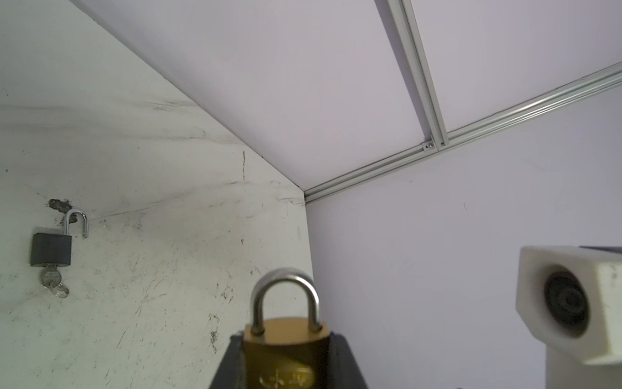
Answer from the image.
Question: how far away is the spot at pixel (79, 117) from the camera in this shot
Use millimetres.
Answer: 358 millimeters.

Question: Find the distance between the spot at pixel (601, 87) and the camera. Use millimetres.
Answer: 689 millimeters.

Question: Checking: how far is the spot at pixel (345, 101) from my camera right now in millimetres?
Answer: 660 millimeters.

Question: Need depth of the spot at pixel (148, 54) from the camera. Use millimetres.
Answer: 501 millimeters.

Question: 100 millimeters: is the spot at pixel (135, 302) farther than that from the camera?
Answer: Yes.

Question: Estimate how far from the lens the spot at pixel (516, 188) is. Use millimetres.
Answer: 717 millimeters.

